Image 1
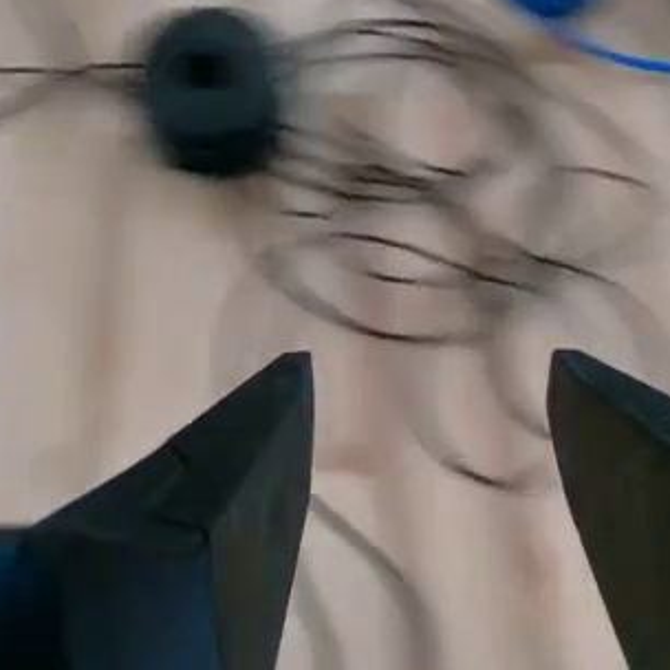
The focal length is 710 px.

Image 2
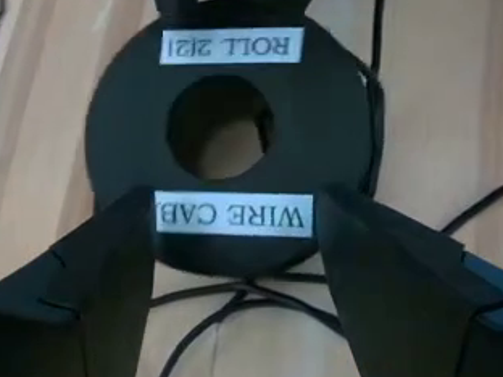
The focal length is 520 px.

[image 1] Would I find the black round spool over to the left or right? left
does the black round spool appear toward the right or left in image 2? left
